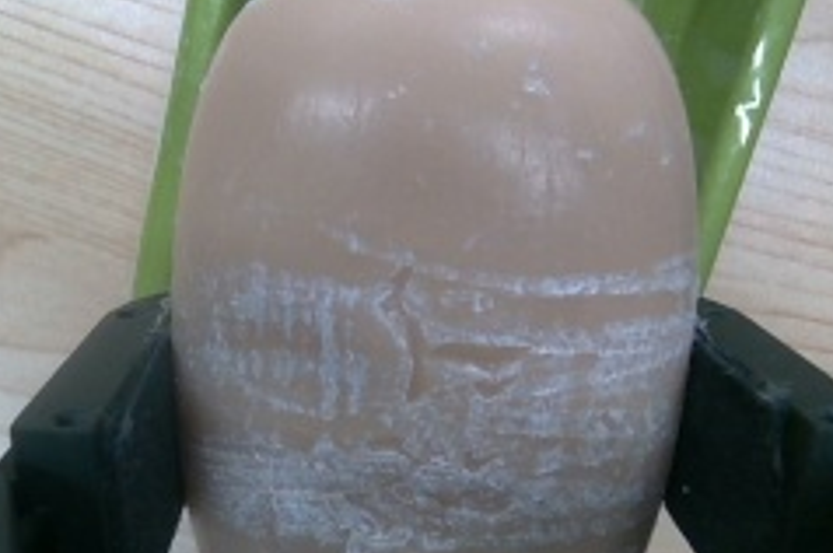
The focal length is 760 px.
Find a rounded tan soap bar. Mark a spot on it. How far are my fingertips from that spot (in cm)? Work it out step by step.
Where the fingertips would meet: pixel (433, 365), depth ≈ 11.2 cm
Rounded tan soap bar: pixel (432, 253), depth ≈ 6.8 cm
Ahead = object depth - fingertip depth = 6.8 - 11.2 = -4.4 cm
Right of the fingertips ≈ -0.4 cm
Down from the fingertips ≈ -1.3 cm
Distance = √(ahead² + right² + down²) = √((-4.4)² + (-0.4)² + (-1.3)²) = 4.6 cm
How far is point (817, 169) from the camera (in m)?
0.154
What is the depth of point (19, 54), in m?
0.148
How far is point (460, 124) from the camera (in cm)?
6.7
